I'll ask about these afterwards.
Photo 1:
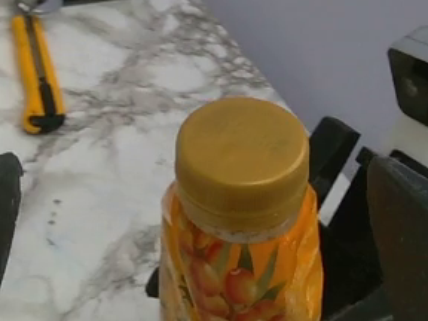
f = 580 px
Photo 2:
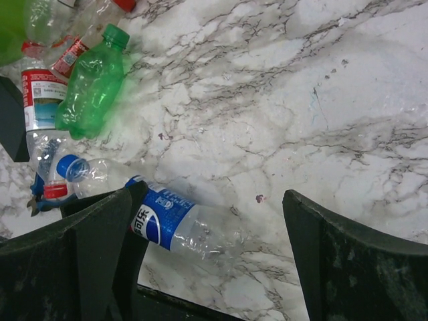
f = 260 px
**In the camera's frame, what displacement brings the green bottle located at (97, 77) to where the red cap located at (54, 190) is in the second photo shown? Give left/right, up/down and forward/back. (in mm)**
Left 98 mm, down 151 mm, forward 70 mm.

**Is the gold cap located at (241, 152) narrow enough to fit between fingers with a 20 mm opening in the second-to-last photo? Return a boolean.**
False

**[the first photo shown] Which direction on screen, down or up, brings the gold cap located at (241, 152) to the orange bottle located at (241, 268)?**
Down.

